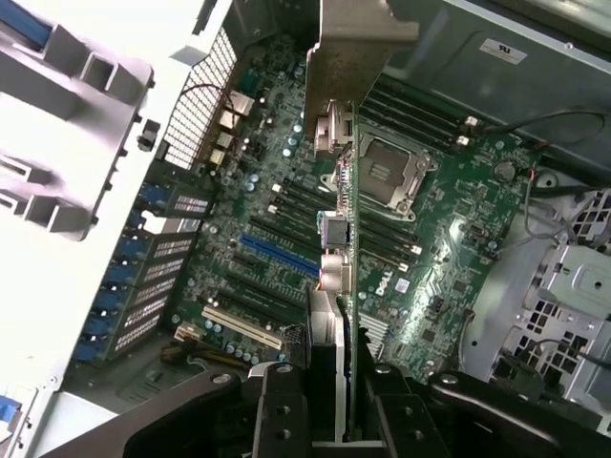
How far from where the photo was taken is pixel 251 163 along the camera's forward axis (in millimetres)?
380

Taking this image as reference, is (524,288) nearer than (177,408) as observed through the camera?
No

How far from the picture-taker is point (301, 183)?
0.379 m

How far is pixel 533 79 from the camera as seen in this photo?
11.10 inches

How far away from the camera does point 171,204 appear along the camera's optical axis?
0.280 m

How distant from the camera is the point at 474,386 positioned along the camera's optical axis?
0.100 metres

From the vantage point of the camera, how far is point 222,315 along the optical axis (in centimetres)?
37.2

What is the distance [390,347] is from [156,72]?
38.1 cm

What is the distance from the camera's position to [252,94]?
0.374m

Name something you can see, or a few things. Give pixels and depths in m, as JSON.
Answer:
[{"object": "card", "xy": [341, 277], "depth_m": 0.139}]

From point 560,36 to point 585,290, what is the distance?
194mm

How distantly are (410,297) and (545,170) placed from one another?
19.6 cm

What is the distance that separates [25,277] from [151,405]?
0.418 metres

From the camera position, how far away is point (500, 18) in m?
0.228

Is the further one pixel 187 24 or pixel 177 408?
pixel 187 24

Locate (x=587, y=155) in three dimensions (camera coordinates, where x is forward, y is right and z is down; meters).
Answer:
(0.358, 0.273, -0.076)

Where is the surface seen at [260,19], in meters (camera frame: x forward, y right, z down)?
(0.296, -0.035, -0.170)

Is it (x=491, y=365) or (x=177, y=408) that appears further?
(x=491, y=365)
